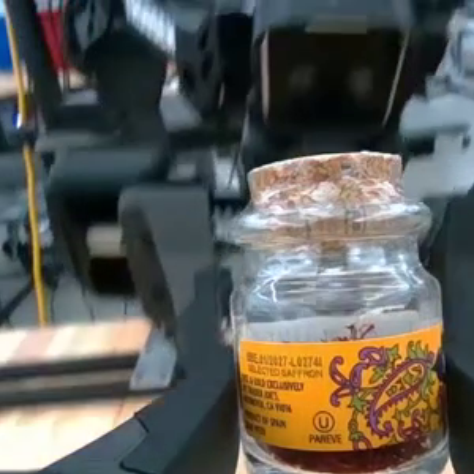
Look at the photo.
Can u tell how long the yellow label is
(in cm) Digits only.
3.6
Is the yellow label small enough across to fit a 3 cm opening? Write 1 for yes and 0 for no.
1
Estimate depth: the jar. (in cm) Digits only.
8.2
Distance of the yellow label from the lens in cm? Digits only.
8.2
